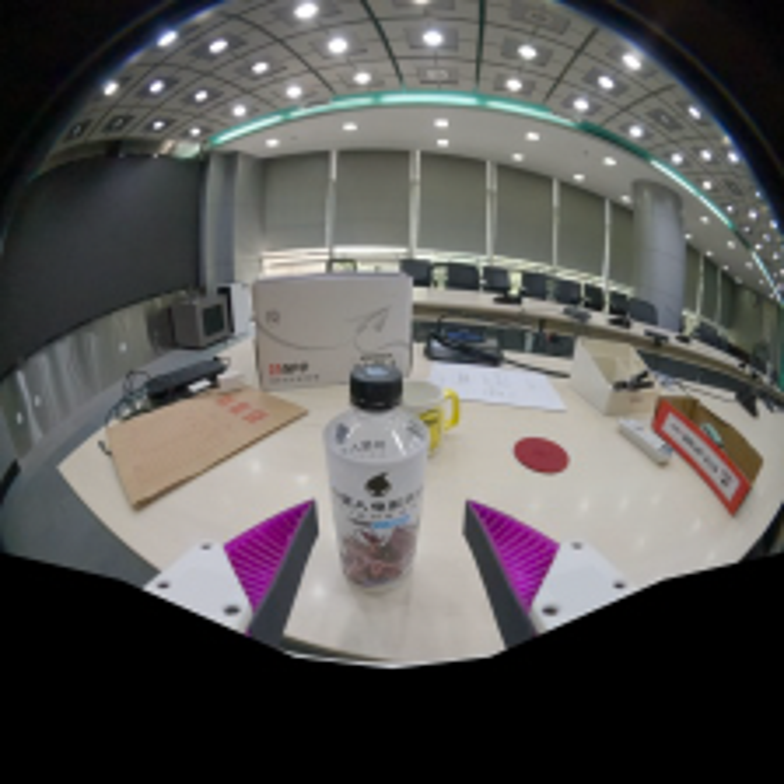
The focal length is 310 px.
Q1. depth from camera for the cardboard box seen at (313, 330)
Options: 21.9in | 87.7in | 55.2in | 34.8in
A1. 21.9in

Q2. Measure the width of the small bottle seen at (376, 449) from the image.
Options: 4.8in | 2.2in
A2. 2.2in

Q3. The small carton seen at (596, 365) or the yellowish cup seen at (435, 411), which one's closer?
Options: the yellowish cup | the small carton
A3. the yellowish cup

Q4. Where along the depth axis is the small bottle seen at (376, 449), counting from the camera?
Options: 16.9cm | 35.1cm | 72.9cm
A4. 16.9cm

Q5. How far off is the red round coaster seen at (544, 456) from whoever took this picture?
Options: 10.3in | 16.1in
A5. 16.1in

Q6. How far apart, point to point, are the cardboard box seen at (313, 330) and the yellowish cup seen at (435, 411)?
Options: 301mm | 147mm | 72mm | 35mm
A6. 301mm

